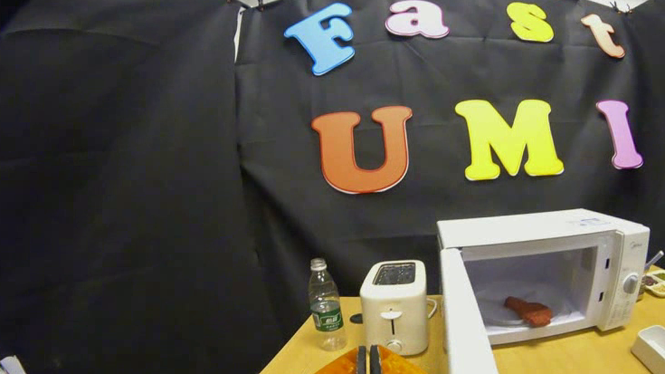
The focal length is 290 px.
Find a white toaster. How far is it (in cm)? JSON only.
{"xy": [396, 305], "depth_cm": 45.4}
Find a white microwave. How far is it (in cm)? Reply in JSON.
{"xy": [554, 230], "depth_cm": 43.7}
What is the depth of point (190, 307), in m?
0.611
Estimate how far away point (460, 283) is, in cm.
28.7
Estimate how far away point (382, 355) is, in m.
0.127
